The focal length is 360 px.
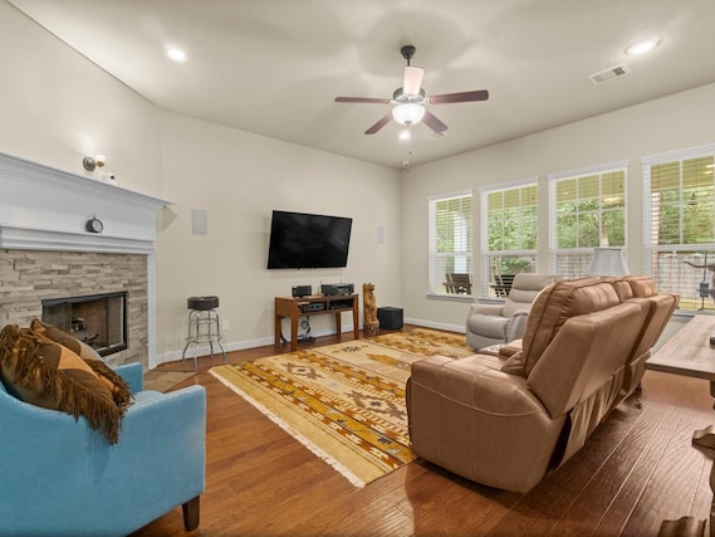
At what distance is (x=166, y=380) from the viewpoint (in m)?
3.50

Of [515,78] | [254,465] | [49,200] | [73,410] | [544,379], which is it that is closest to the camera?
[73,410]

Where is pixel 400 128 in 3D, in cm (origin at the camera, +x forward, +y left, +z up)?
(475, -57, 186)

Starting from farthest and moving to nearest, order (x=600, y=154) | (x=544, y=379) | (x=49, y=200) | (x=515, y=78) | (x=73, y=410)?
(x=600, y=154) > (x=515, y=78) > (x=49, y=200) > (x=544, y=379) > (x=73, y=410)

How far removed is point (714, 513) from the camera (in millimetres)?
1162

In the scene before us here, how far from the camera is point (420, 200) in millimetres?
6521

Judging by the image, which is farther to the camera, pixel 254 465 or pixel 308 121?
pixel 308 121

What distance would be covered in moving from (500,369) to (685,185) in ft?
12.4

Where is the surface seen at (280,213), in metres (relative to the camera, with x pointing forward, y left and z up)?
(4.95, 1.06, 0.77)

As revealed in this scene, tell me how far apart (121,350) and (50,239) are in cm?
131

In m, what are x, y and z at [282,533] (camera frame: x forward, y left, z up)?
(1.49, 0.31, -1.10)

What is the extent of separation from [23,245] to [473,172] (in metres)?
5.44

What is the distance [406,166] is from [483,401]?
5436mm

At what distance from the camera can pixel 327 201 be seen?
5.73m

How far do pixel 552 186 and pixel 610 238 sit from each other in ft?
3.24

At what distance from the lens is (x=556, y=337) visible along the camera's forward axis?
154 centimetres

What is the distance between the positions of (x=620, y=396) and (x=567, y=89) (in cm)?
303

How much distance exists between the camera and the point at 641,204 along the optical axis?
4.10 metres

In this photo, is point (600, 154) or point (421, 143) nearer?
point (600, 154)

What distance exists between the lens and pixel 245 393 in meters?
3.11

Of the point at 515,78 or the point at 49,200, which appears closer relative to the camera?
the point at 49,200

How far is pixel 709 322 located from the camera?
238 cm

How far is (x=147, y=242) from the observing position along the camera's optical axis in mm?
3854
